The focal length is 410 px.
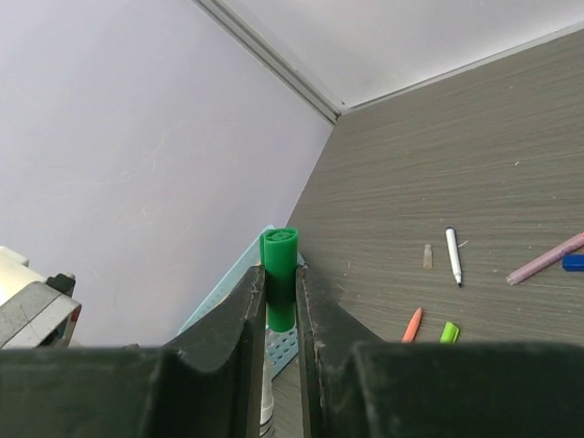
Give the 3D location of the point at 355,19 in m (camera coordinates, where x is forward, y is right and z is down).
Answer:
(0.729, 0.112, -0.354)

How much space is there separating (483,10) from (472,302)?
1.445 feet

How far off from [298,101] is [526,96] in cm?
51.7

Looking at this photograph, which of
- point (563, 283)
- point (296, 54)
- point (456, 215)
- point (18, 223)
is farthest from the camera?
point (296, 54)

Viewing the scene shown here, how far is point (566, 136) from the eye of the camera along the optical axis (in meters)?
0.47

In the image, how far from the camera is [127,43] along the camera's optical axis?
29.67 inches

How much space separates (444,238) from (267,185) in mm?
470

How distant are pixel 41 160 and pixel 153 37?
1.027 ft

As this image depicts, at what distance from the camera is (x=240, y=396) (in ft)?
0.23

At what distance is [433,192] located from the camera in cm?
58.8

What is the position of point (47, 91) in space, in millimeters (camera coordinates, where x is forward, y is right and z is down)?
(682, -414, -216)

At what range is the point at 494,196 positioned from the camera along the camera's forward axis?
50.3 cm

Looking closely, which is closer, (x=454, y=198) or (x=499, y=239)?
(x=499, y=239)

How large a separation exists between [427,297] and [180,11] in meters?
0.71

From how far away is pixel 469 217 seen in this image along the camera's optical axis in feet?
1.69

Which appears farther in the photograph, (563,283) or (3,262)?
(563,283)

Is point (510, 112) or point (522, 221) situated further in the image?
point (510, 112)

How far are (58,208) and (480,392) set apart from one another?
77.7cm

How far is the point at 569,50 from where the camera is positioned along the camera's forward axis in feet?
1.76

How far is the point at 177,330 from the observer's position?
2.613ft

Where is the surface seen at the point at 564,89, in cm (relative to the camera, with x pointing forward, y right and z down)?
(51.1, 33.8, -16.1)

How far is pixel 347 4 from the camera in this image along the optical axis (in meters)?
0.71

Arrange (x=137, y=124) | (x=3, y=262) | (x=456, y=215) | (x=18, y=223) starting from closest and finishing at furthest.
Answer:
1. (x=3, y=262)
2. (x=456, y=215)
3. (x=18, y=223)
4. (x=137, y=124)
